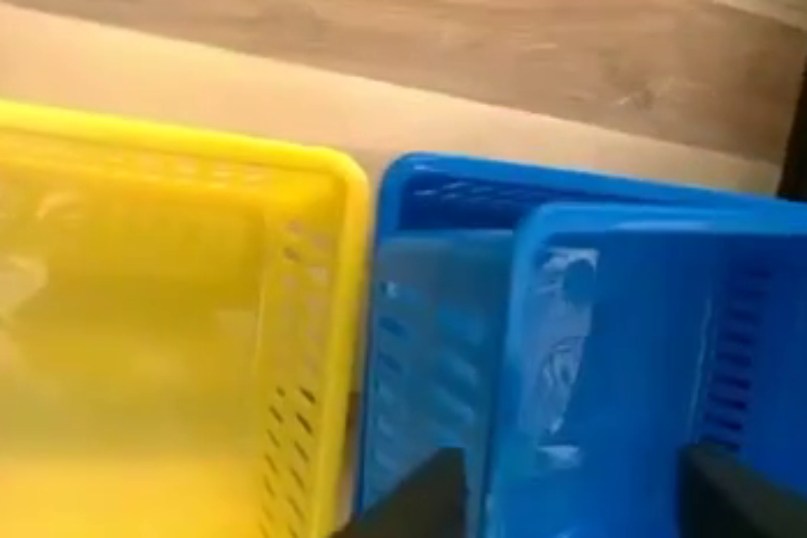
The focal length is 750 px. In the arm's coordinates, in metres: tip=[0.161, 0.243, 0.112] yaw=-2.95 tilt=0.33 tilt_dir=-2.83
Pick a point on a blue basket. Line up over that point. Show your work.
Blue basket: pixel (680, 485)
Going straight down, the gripper lands at: (408, 281)
Error right in the image ≈ 0.009 m
Error up in the image ≈ 0.001 m
Image right, in the arm's axes = (cos(yaw), sin(yaw)) = (cos(-2.95), sin(-2.95)) = (-0.982, -0.190)
Image up, in the arm's axes = (-sin(yaw), cos(yaw)) = (0.190, -0.982)
Move = error right × image right + error up × image up = 0.009 × (-0.982, -0.190) + 0.001 × (0.190, -0.982) = (-0.009, -0.003) m
Goal = tip + move = (0.161, 0.243) + (-0.009, -0.003) = (0.152, 0.240) m
Distance to move = √((-0.009)² + (-0.003)²) = 0.009 m
Already lined up (within 0.02 m)? 0.009 < 0.02, so yes
